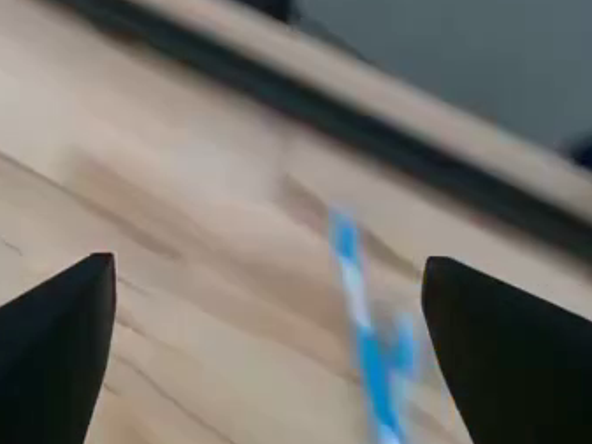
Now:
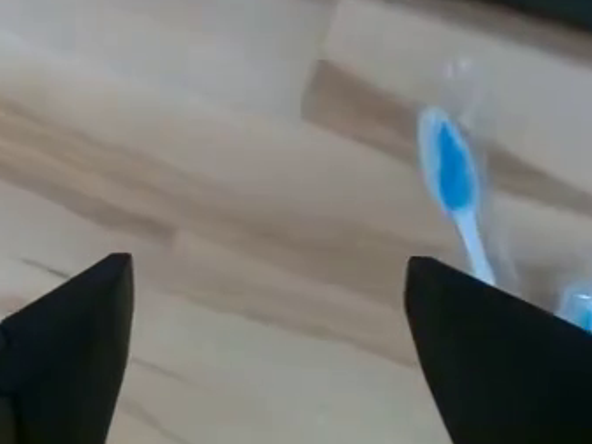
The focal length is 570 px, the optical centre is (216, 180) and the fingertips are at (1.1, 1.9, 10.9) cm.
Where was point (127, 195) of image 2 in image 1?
[161, 231]
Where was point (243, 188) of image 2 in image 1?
[230, 237]
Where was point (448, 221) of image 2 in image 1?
[344, 273]
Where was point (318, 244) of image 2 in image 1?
[272, 278]
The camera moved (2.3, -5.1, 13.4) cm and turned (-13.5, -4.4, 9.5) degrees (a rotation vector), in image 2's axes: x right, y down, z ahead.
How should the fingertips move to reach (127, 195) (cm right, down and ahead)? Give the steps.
In image 1: (161, 231)
Lens distortion: small
Corrected for the turn = (161, 231) rotated by (13.5, 4.4, -9.5) degrees = (203, 101)
Parallax in y = 101 - 195 = -94 px
Pixels from centre = 101 - 180 = -79 px
Depth = (focal length * move down - pixels from centre * move ahead) / parallax = (570 * (-5.1) - (-79) * 13.4) / (-94) = (-2907 - (-1058.6)) / (-94) = -1848.4 / (-94) = 19.7 cm
Right of the camera = (x - centre x) * depth / focal length = (127 - 216) * 19.7 / 570 = -3.1 cm
Down from the camera = (y - centre y) * depth / focal length = (195 - 180) * 19.7 / 570 = 0.5 cm
Offset = (right, down, depth) - fingertips = (-3.1, 0.5, 19.7) - (1.1, 1.9, 10.9) = (-4.2, -1.4, 8.8) cm
Between the fingers? no
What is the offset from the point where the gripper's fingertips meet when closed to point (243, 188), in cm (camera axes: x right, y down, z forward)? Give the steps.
In image 1: (230, 237)
Lens distortion: small
Corrected for the turn = (230, 237) rotated by (13.5, 4.4, -9.5) degrees = (272, 96)
Parallax in y = 96 - 188 = -92 px
Pixels from centre = 96 - 180 = -84 px
Depth = (focal length * move down - pixels from centre * move ahead) / parallax = (570 * (-5.1) - (-84) * 13.4) / (-92) = (-2907 - (-1125.6)) / (-92) = -1781.4 / (-92) = 19.4 cm
Right of the camera = (x - centre x) * depth / focal length = (243 - 216) * 19.4 / 570 = 0.9 cm
Down from the camera = (y - centre y) * depth / focal length = (188 - 180) * 19.4 / 570 = 0.3 cm
Offset = (right, down, depth) - fingertips = (0.9, 0.3, 19.4) - (1.1, 1.9, 10.9) = (-0.2, -1.6, 8.5) cm
Between the fingers? no
